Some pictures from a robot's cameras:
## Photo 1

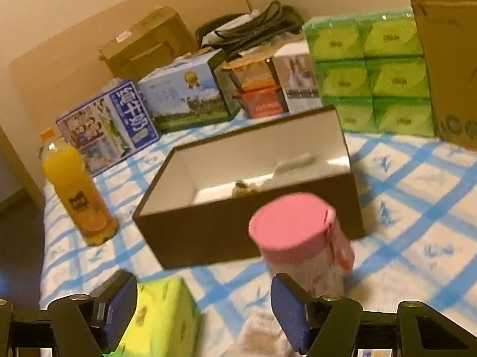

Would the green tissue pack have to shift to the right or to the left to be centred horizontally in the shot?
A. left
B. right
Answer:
A
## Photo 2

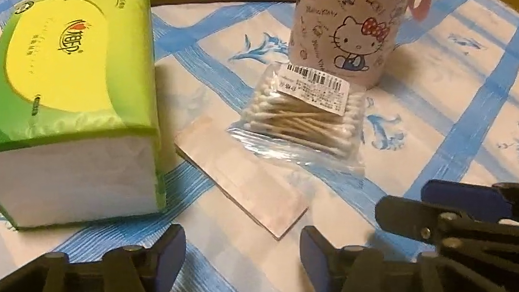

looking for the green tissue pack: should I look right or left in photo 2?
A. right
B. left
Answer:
B
